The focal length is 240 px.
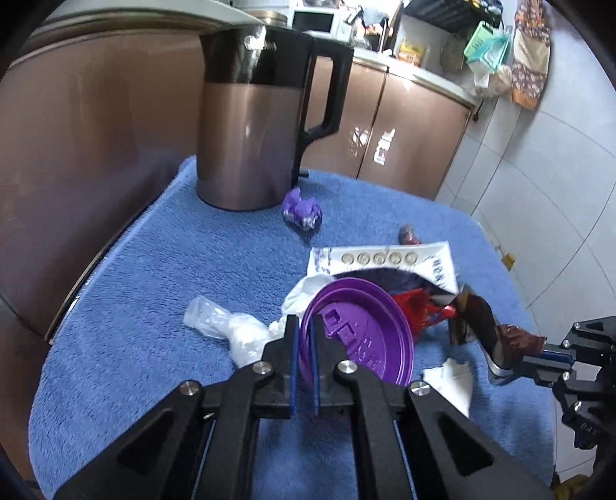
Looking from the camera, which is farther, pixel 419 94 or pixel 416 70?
pixel 419 94

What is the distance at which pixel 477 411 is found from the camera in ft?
0.48

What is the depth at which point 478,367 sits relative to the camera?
183 mm

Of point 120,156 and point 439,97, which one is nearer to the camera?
point 120,156

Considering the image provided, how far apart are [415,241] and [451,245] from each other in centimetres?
10.8

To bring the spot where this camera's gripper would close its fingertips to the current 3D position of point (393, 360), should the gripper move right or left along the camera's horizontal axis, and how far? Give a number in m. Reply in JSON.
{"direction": "right", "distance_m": 0.062}

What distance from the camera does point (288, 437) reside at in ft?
0.43

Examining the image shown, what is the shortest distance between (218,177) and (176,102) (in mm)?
209

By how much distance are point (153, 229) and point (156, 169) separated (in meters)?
0.16

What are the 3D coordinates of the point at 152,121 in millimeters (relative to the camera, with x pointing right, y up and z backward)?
(-241, 217, -269)

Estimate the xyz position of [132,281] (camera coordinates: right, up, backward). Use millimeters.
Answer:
(-176, -23, -194)

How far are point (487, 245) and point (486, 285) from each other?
131mm

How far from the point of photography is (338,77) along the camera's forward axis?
251 millimetres

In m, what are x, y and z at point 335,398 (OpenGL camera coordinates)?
(0.010, -0.047, -0.069)

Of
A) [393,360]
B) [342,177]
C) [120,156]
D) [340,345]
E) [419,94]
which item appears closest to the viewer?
[340,345]

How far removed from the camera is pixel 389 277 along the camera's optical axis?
6.99 inches

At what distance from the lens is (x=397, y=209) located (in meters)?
0.37

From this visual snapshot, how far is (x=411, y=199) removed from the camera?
1.358 feet

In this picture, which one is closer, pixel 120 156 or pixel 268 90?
pixel 268 90

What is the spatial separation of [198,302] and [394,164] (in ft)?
3.74

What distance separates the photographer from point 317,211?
27.5 centimetres

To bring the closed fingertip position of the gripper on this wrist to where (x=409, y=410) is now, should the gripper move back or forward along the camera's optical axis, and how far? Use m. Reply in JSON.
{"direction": "back", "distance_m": 0.070}

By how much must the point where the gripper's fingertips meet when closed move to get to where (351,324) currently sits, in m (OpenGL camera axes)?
(0.031, -0.009, -0.020)

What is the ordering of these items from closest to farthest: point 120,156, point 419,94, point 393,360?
point 393,360 → point 120,156 → point 419,94

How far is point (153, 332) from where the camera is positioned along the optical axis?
0.17 m

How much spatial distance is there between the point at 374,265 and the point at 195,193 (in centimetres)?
27.3

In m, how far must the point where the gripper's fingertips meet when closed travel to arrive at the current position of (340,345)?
0.03
